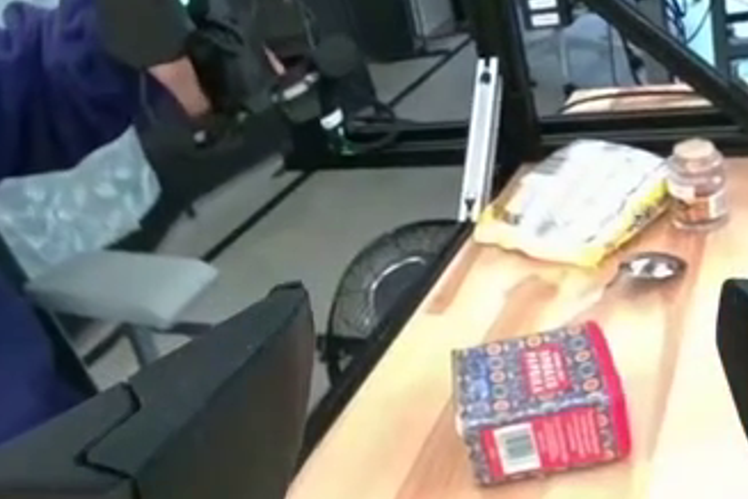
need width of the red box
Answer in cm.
8.0cm
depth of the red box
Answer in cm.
35.4cm
